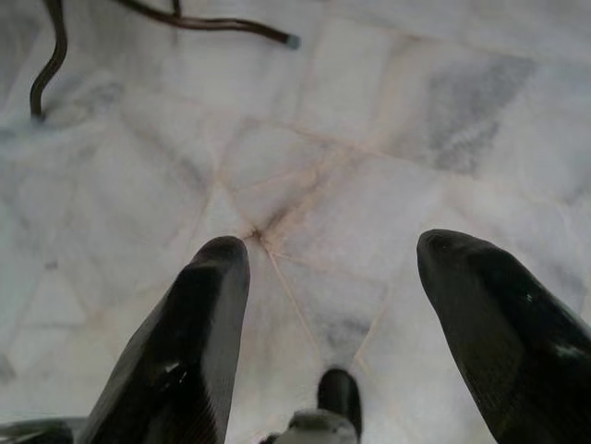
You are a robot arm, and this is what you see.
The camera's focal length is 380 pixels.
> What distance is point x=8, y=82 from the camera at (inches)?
37.0 in
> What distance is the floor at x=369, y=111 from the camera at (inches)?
28.5 in
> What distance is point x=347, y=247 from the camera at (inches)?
26.5 in
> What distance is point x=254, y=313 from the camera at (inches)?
26.9 in
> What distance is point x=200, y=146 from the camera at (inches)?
31.4 in
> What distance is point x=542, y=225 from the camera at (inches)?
24.2 in
